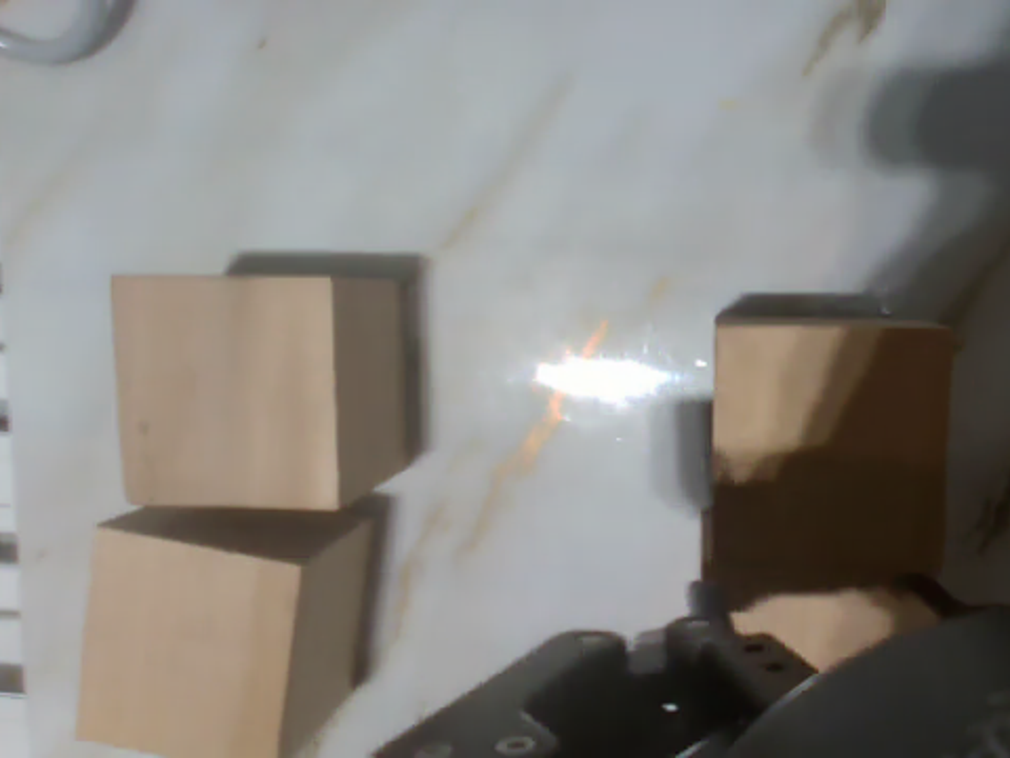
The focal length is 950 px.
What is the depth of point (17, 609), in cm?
32.2
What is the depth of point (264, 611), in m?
0.253
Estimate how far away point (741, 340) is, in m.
0.235
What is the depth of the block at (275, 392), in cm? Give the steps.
Real size ≈ 7.8 cm
Opposite edges: (118, 392), (407, 392)
Apparent size = 407 - 118 = 289 px
Distance from the camera = focal length · real size / apparent size = 950 · 7.8 / 289 = 25.6 cm
